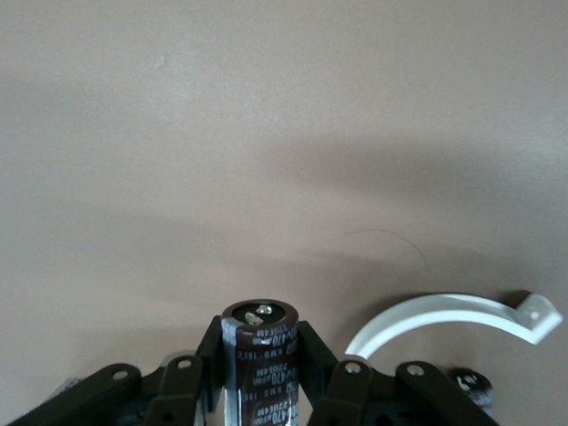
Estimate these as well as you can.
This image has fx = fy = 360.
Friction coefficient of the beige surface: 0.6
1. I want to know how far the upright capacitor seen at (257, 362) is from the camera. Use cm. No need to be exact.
Approximately 12 centimetres.
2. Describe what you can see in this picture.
Black gripper fingers at the bottom edge are on either side of an upright brown capacitor, with a curved white piece and another dark cylindrical part to the right on a plain beige surface.
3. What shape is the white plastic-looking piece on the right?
It is a curved arc with a small block at its right end.
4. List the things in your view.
I can see black gripper fingers, an upright brown capacitor, a curved white piece, a second dark cylindrical part and a beige surface.
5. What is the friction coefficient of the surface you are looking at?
The beige surface has a friction coefficient of 0.6.
